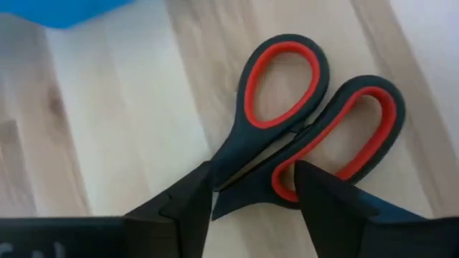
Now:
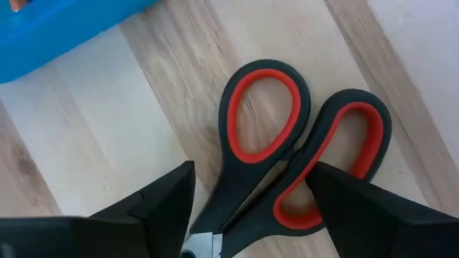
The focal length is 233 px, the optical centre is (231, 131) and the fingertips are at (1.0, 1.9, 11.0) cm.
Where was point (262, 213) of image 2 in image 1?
[261, 179]
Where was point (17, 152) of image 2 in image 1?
[51, 93]
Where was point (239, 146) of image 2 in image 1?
[252, 111]
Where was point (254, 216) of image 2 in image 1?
[253, 179]
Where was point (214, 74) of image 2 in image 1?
[237, 44]
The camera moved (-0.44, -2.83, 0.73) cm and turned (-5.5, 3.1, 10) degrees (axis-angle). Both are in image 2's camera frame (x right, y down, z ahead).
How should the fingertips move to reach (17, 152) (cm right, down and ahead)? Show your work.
Match in image 1: (51, 93)
Lens distortion: small
Without the rotation = (51, 93) rotated by (5.5, -3.1, -10) degrees = (21, 103)
Disparity in y = 103 − 152 = -49 px
Pixels from centre = 103 − 131 = -28 px
Depth = (focal length × move down − pixels from centre × move ahead) / disparity = (233 × (-2.83) − (-28) × 0.73) / (-49) = (-659.39 − (-20.44)) / (-49) = -638.95 / (-49) = 13.0 cm
Right of the camera ≈ -12.1 cm
Down from the camera ≈ 1.2 cm
Offset = (right, down, depth) − fingertips = (-12.1, 1.2, 13.0) − (1.0, 1.9, 11.0) = (-13.1, -0.7, 2.0) cm
Is that point where the fingertips would close? no
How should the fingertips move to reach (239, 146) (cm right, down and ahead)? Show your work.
Match in image 1: (252, 111)
Lens distortion: small
Without the rotation = (252, 111) rotated by (5.5, -3.1, -10) degrees = (234, 86)
Disparity in y = 86 − 146 = -60 px
Pixels from centre = 86 − 131 = -45 px
Depth = (focal length × move down − pixels from centre × move ahead) / disparity = (233 × (-2.83) − (-45) × 0.73) / (-60) = (-659.39 − (-32.85)) / (-60) = -626.54 / (-60) = 10.4 cm
Right of the camera = (x − centre x) × depth / focal length = (239 − 231) × 10.4 / 233 = 0.4 cm
Down from the camera = (y − centre y) × depth / focal length = (146 − 131) × 10.4 / 233 = 0.7 cm
Offset = (right, down, depth) − fingertips = (0.4, 0.7, 10.4) − (1.0, 1.9, 11.0) = (-0.6, -1.2, -0.6) cm
Is that point where the fingertips would close? maybe
